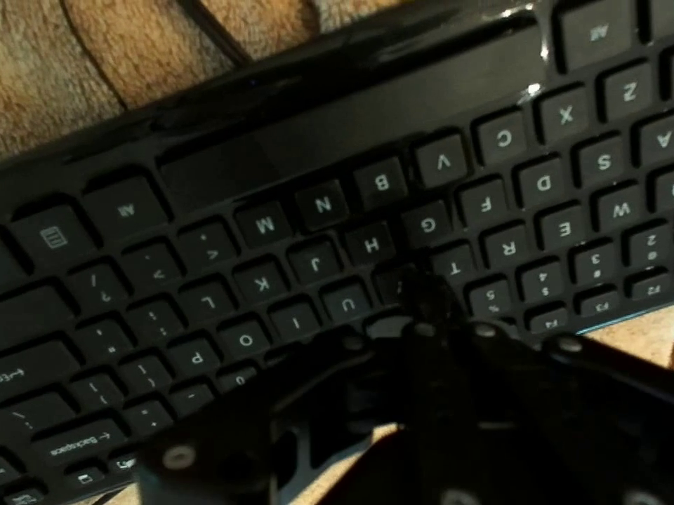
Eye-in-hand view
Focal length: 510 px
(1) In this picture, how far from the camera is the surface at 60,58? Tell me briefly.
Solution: About 153 mm from the camera.
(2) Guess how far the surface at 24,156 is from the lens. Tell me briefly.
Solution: Estimated at 147 mm.
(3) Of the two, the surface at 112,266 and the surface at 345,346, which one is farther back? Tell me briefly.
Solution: Probably the surface at 112,266.
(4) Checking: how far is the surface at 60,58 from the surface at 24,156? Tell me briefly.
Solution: That's roughly 32 mm.
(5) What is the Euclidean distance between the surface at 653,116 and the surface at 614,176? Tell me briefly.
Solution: ~20 mm
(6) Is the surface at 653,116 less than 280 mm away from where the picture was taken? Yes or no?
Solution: Yes.
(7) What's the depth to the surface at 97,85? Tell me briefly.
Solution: Estimated at 159 mm.
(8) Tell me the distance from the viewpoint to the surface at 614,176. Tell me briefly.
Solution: About 165 mm.
